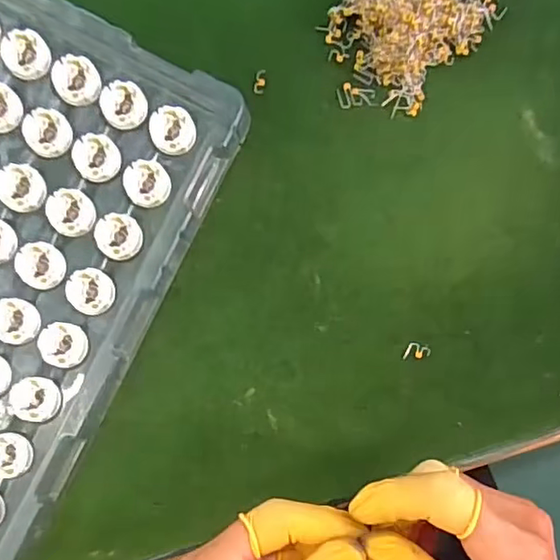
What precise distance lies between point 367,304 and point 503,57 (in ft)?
0.524

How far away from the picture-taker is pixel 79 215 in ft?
1.044

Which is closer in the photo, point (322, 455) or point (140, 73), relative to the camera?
point (322, 455)

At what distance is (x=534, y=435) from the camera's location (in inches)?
11.64

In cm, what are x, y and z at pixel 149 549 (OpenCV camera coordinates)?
(-7.0, 14.4, 28.5)

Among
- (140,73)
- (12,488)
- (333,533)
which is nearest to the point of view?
(333,533)

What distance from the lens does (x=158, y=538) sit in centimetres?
28.5

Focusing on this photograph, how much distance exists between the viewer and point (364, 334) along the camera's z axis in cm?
30.8

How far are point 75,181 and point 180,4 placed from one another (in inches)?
4.65

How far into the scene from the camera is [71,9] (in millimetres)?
336

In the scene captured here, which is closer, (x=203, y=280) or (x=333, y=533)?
(x=333, y=533)

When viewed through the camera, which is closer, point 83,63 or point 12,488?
point 12,488

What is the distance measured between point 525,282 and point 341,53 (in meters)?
0.162

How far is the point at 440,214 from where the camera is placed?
1.060 ft

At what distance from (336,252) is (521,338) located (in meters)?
0.114

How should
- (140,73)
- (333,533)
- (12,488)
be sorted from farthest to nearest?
(140,73), (12,488), (333,533)

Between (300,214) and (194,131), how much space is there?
2.74 inches

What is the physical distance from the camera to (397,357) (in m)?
0.305

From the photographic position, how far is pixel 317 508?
0.758 ft

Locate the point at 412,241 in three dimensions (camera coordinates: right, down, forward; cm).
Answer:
(7.5, -1.9, 32.0)

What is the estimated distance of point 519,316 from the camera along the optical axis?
310mm

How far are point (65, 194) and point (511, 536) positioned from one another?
0.271 meters

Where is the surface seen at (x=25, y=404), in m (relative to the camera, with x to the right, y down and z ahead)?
(-0.130, 0.066, 0.295)
